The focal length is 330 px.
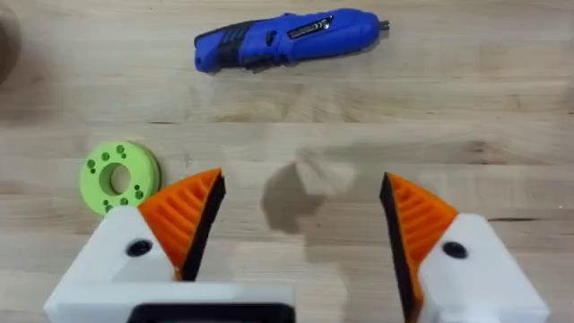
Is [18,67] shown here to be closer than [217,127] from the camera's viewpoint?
No

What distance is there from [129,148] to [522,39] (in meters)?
0.460

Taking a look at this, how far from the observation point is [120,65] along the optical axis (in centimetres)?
41.1

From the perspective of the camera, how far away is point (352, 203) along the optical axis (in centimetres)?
36.8

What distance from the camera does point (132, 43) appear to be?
1.352ft

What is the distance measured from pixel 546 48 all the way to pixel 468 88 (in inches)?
3.70

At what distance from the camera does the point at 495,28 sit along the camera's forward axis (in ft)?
1.209

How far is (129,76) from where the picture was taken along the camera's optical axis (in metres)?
0.408

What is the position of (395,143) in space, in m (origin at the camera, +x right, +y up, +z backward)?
(0.118, 0.015, -0.368)

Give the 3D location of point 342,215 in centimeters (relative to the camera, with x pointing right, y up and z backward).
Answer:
(5.7, -6.6, -36.7)

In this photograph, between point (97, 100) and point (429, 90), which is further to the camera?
point (97, 100)

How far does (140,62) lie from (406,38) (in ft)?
1.060

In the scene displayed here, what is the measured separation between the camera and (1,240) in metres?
0.405

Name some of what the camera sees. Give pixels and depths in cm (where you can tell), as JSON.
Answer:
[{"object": "ring", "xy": [120, 175]}, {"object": "blue screwdriver", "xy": [287, 38], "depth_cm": 34.7}]

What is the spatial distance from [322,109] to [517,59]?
0.726 feet

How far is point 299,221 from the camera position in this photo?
14.64 inches

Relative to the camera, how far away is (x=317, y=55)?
0.361 metres

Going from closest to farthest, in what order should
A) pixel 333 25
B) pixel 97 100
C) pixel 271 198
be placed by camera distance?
pixel 333 25 < pixel 271 198 < pixel 97 100
